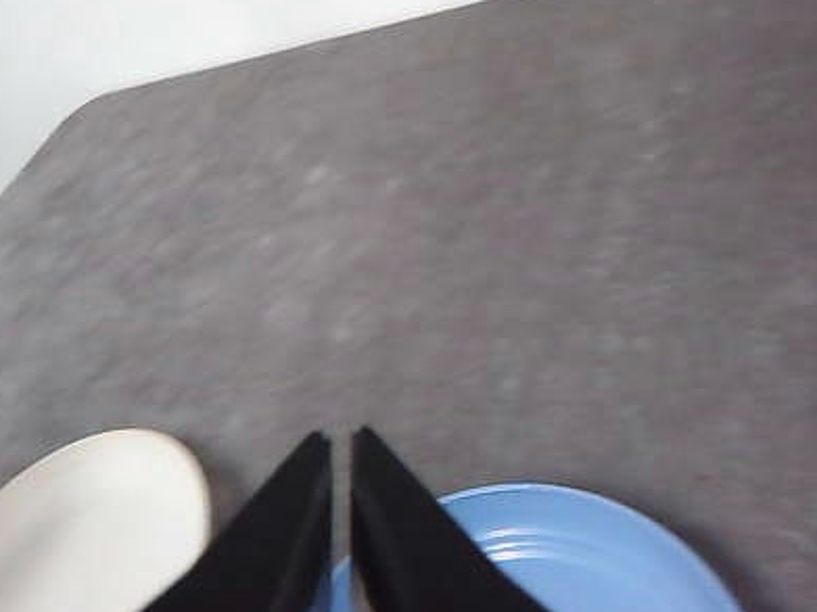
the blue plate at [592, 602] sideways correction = Right: 10.2 cm.
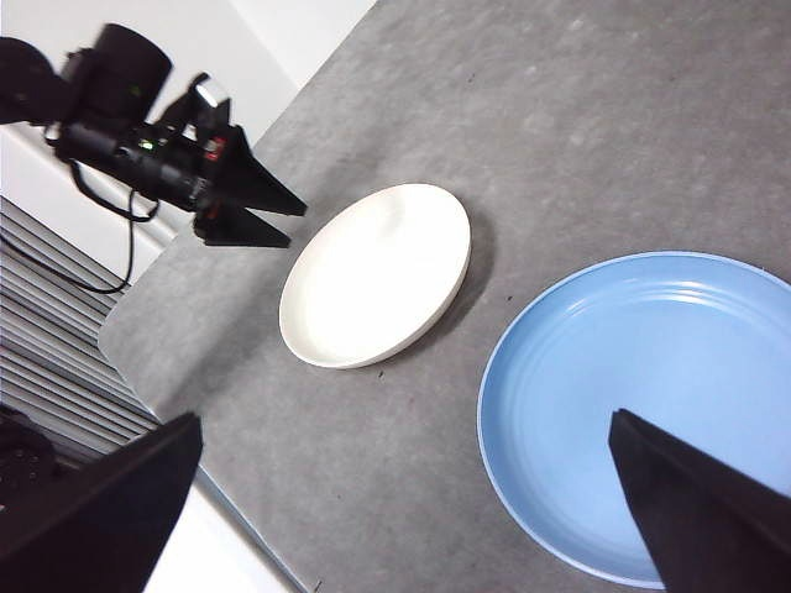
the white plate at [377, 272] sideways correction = Left: 2.6 cm.
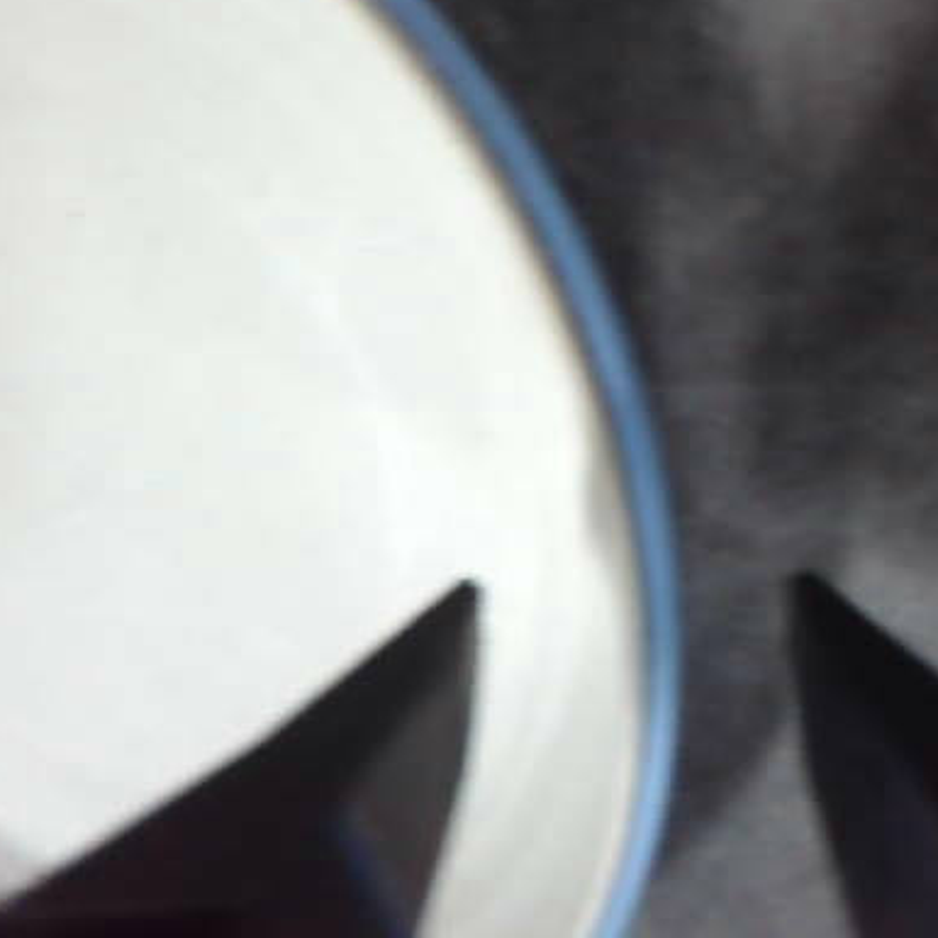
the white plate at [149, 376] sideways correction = Left: 6.8 cm.
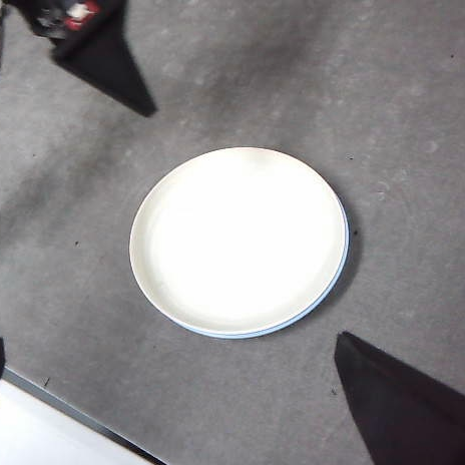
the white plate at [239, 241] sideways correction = Right: 6.9 cm.
